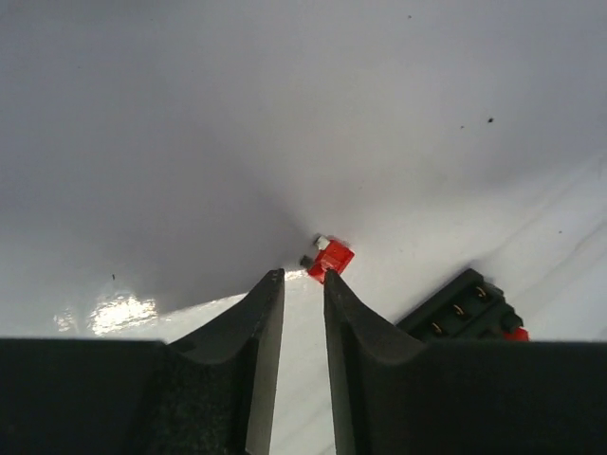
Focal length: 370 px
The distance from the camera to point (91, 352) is 3.8 cm.
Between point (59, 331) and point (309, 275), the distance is 9.4 cm.
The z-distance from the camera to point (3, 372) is 3.2 cm.
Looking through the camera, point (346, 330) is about 9.1 cm away.
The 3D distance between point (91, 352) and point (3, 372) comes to 0.7 cm.
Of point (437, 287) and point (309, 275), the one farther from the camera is point (437, 287).
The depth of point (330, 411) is 19.6 cm.
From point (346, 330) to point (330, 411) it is 12.8 cm.
